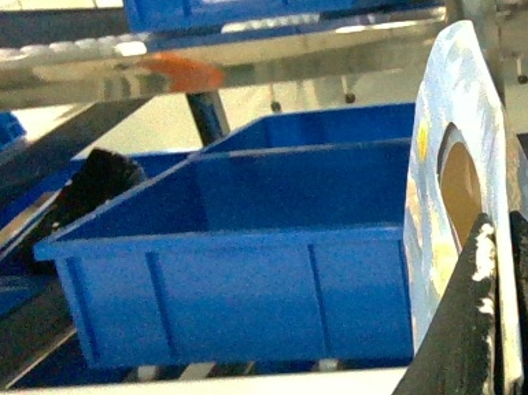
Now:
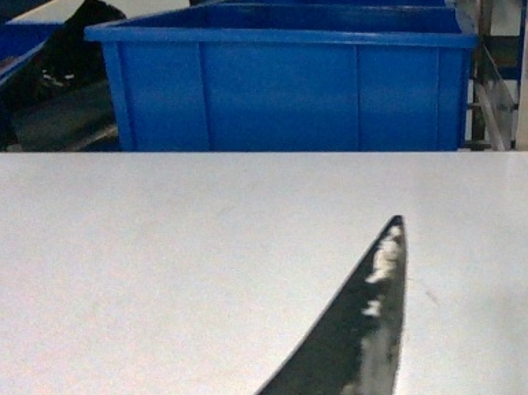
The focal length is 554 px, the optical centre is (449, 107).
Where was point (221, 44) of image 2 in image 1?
[168, 251]
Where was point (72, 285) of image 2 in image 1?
out of view
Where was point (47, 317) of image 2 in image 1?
out of view
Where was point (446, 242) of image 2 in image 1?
out of view
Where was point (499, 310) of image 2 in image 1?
out of view
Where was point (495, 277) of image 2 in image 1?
out of view
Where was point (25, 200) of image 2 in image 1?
out of view
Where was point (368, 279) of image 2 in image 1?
on the gripper
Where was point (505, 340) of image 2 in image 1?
out of view
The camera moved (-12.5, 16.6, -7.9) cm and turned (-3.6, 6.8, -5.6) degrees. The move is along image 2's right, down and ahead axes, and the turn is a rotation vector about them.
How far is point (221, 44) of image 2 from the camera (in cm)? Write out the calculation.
Match in image 1: (168, 251)
Lens distortion: small
Corrected for the turn = (168, 251) rotated by (3.6, -6.8, 5.6) degrees = (72, 191)
Disparity in x = 72 - 221 = -149 px
Pixels from centre = 72 - 449 = -377 px
Depth = (focal length * move right - pixels from centre * move ahead) / disparity = (554 * (-12.5) - (-377) * (-7.9)) / (-149) = (-6925 - 2978.3) / (-149) = -9903.3 / (-149) = 66.5 cm
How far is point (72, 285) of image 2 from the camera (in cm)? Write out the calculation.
Match in image 1: out of view, so can't triangulate
Depth ~ 45.0 cm
